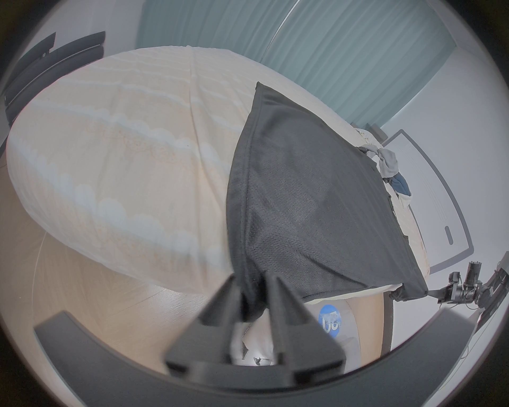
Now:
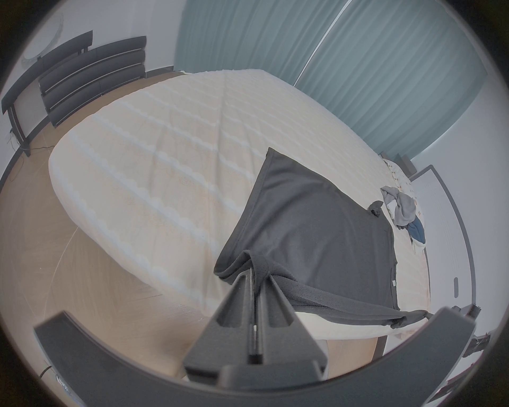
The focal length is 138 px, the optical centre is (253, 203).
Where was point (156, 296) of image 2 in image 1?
[142, 302]
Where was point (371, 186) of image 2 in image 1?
[353, 142]
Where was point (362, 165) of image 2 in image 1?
[339, 125]
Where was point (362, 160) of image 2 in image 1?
[338, 122]
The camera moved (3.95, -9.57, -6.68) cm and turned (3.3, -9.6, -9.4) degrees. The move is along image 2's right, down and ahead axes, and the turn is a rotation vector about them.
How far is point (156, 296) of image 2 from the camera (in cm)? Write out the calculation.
Same point in image 1: (142, 302)
Lens distortion: too large to triangulate
Depth by eye ~ 41.3 cm
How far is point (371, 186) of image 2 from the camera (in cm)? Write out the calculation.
Same point in image 1: (353, 142)
Lens distortion: too large to triangulate
Depth by eye ~ 52.8 cm
